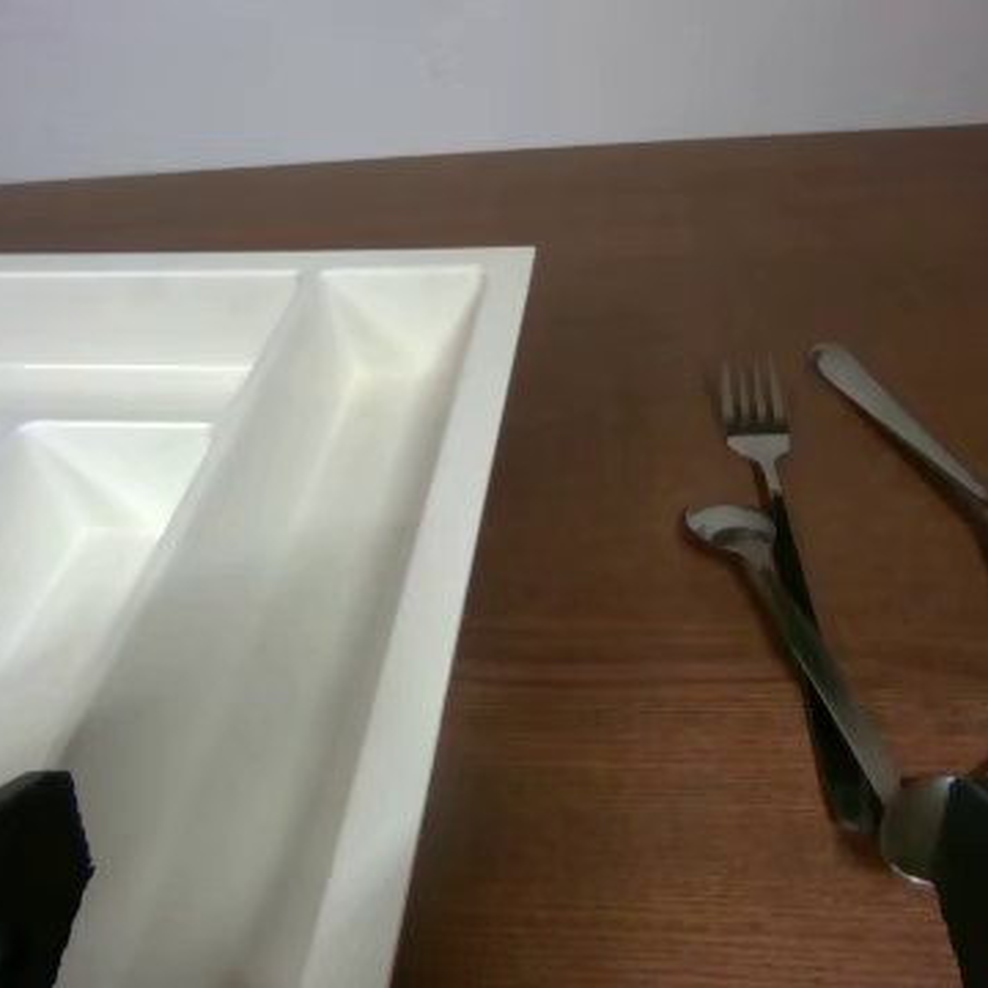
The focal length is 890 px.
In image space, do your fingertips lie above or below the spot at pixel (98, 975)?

In the photo, the fingertips are above the spot at pixel (98, 975).

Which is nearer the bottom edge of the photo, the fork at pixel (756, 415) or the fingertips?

The fingertips are nearer the bottom of the photo than the fork at pixel (756, 415).

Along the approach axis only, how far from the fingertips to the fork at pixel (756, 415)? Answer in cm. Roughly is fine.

That'd be 26 cm.

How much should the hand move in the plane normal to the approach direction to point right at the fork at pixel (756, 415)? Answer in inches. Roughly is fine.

The gripper should go 4 in to the right and 2 in down.

